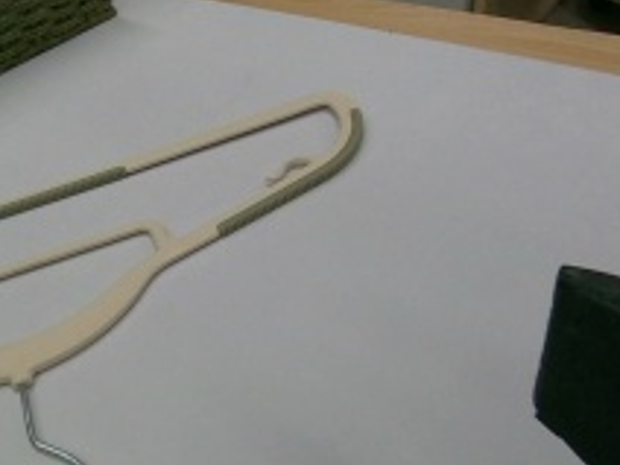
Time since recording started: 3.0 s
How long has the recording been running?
3.0 seconds
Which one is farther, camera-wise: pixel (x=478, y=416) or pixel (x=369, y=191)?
pixel (x=369, y=191)
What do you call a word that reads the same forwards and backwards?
It is called a palindrome.
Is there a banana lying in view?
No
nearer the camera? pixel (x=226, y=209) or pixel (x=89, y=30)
pixel (x=226, y=209)
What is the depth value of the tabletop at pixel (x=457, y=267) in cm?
27
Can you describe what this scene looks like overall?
A cream hanger with greenish strips and a metal hook lies on a plain, pale surface. A dark object pokes in at the right, and a textured green item sits in the top left corner. A light wooden edge runs along the top right.
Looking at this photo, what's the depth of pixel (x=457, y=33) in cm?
48
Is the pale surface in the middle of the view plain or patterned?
Plain
